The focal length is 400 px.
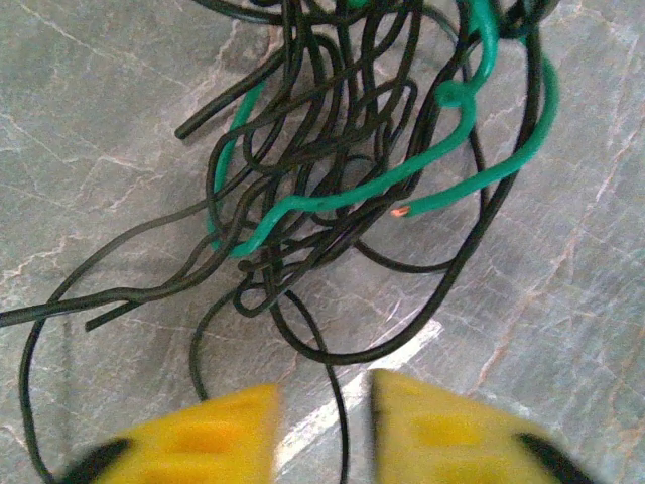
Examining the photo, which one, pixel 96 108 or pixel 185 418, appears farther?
pixel 96 108

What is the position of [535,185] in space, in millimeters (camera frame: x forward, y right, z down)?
(124, 69, -18)

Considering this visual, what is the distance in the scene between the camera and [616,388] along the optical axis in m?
0.142

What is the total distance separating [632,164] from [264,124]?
0.123 m

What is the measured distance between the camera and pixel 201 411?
0.071 m

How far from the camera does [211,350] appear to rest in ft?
0.354

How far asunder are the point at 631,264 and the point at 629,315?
0.060 feet

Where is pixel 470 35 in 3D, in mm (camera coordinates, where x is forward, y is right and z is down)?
(107, 42, -57)

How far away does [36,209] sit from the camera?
9.4 centimetres

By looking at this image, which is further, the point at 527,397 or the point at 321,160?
the point at 527,397

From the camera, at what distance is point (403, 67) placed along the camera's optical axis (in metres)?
0.104

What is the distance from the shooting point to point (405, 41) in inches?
4.27

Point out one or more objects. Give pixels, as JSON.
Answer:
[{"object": "green cable", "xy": [411, 166]}]

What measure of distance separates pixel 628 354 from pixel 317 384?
0.115m

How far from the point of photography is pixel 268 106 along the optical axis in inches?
3.97

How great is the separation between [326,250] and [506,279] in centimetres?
6.2

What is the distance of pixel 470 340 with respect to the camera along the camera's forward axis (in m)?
0.126
